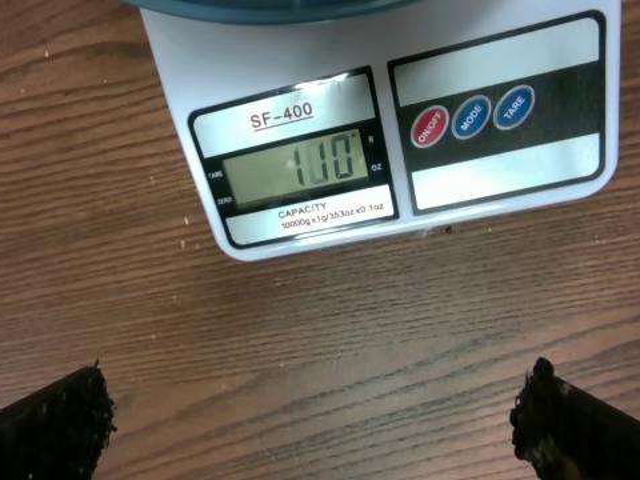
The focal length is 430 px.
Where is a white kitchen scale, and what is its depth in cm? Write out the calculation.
Position in the image: (415, 118)
Endpoints: (179, 135), (617, 121)
Size in pixels = sqrt((617 - 179)^2 + (135 - 121)^2) = 438 px
Physical size ≈ 15.4 cm
Distance = focal length * physical size / size in pixels = 430 * 15.4 / 438 = 15.1 cm
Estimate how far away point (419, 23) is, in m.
0.140
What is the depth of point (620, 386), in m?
0.192
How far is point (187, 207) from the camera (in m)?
0.190
